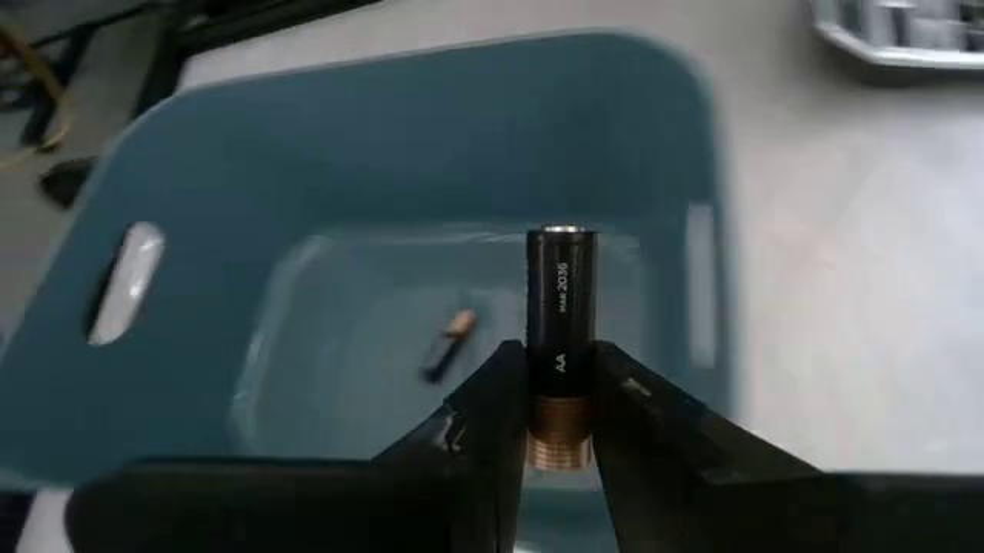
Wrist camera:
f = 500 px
The dark battery @ (558, 245) is approximately 1.2 cm in width.
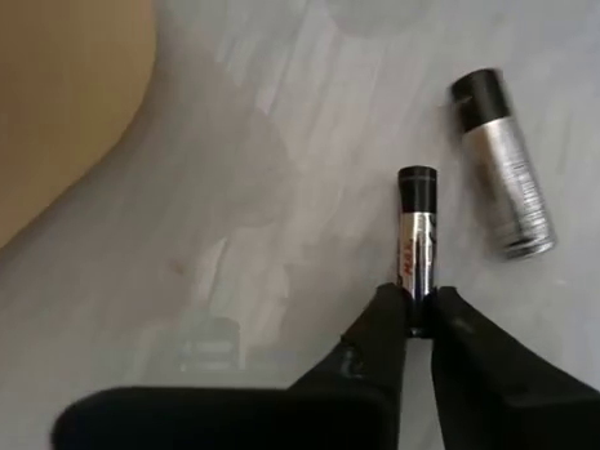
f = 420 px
The dark cap @ (480, 102) is approximately 1.2 cm in width.
